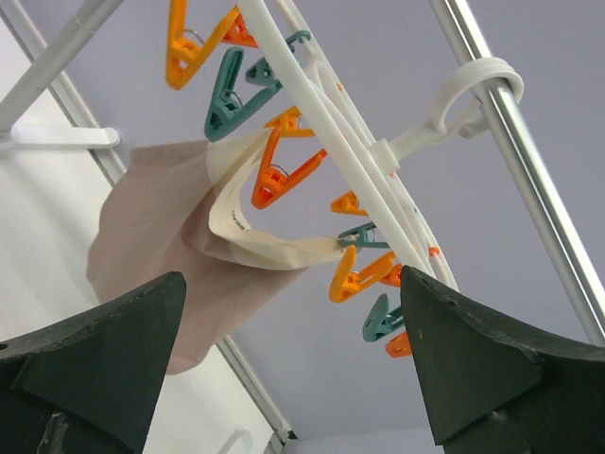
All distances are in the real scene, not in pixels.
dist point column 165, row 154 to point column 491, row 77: 11.2 inches
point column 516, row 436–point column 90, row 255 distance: 17.6 inches
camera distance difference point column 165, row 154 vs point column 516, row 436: 11.5 inches
